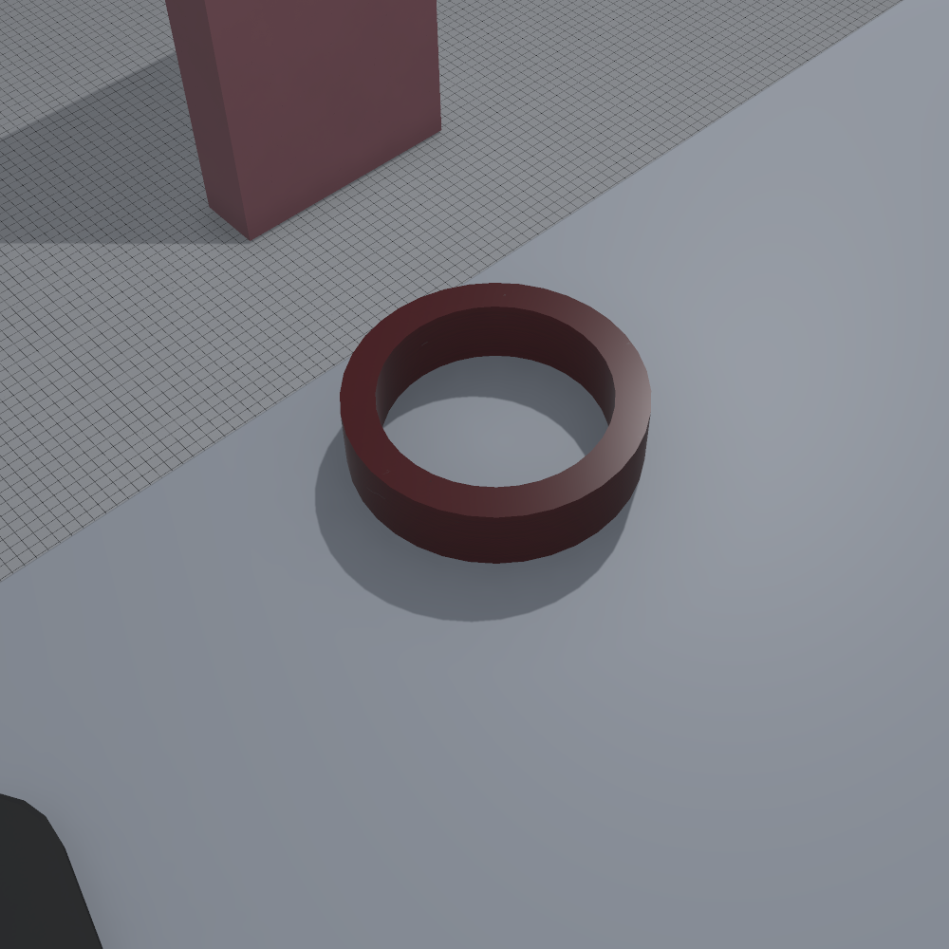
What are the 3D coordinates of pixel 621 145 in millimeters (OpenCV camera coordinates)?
(160, -358, 1517)

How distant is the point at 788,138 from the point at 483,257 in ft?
2.853

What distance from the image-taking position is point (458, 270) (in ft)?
4.594

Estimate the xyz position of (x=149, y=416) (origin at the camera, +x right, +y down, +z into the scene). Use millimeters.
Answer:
(-300, -54, 1287)

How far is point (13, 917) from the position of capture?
0.353m

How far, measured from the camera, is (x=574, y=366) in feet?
1.545

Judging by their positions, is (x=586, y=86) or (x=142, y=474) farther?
(x=586, y=86)

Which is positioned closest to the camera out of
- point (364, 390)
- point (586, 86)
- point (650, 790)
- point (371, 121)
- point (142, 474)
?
point (650, 790)

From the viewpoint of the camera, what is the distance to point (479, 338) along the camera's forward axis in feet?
1.562

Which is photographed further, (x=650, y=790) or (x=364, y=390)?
(x=364, y=390)

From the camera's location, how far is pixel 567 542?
0.430 m

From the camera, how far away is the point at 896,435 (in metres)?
0.459

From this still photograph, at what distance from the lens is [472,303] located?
18.34 inches

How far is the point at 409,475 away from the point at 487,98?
1228 millimetres

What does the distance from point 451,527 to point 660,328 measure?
0.401 feet

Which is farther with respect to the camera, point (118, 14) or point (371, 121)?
point (118, 14)

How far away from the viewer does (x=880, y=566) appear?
42.7cm

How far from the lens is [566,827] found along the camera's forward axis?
37.6 centimetres

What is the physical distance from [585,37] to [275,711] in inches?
54.48

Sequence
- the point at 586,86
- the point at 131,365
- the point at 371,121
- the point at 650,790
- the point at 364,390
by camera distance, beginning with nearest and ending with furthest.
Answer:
the point at 650,790, the point at 364,390, the point at 131,365, the point at 371,121, the point at 586,86

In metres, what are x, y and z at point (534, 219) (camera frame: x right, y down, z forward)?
(0.063, -0.264, 1.446)

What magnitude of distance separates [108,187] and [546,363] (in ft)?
3.679

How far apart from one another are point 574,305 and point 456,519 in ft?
0.309
